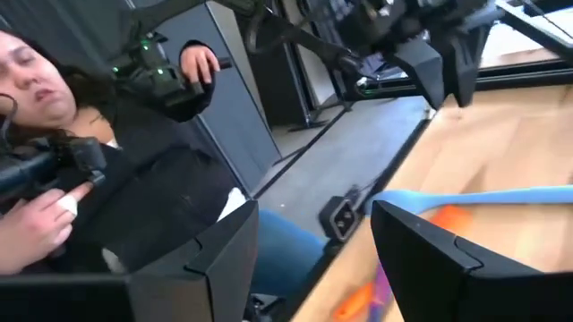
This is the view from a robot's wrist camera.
What depth does the camera see the light blue spoon at pixel (414, 201) at? 41.5 centimeters.
how far sideways is the light blue spoon at pixel (414, 201) from the tool tip 16.5 centimeters right.
